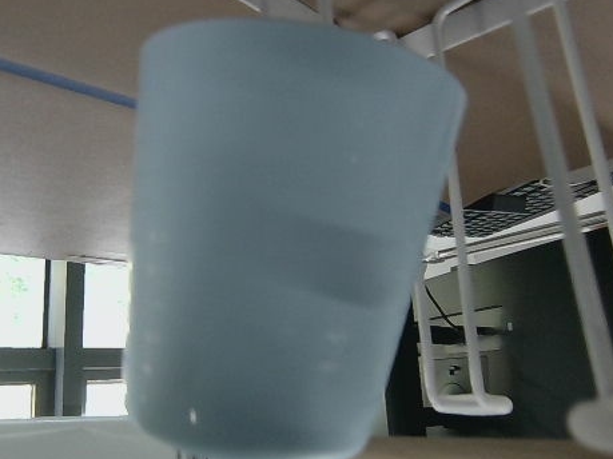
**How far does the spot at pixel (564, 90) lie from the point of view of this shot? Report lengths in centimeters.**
~33.6 cm

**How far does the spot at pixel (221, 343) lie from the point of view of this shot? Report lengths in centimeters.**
~11.2 cm

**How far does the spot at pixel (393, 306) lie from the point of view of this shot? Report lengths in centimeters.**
~12.5 cm

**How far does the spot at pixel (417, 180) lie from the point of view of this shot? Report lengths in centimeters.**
~12.1 cm

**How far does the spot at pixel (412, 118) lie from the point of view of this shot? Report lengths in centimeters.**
~11.6 cm

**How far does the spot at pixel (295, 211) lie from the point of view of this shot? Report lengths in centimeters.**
~11.0 cm

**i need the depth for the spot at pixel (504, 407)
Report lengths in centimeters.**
~20.9 cm

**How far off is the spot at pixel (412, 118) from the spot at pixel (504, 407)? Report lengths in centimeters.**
~13.1 cm

